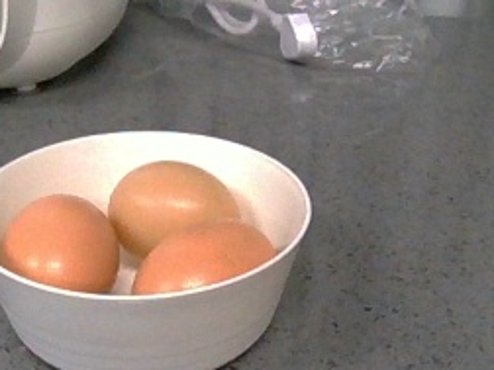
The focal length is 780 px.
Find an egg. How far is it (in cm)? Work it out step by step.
Location: (59, 243)
Opposite edges: (9, 227), (117, 254)
Span in pixels = √((117 - 9)² + (254 - 227)²) = 111 px
Physical span ≈ 3.8 cm
Depth = focal length × physical span / span in pixels = 780 × 3.8 / 111 = 26.7 cm
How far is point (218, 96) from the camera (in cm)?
49.2
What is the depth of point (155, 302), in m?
0.22
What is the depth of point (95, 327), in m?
0.23
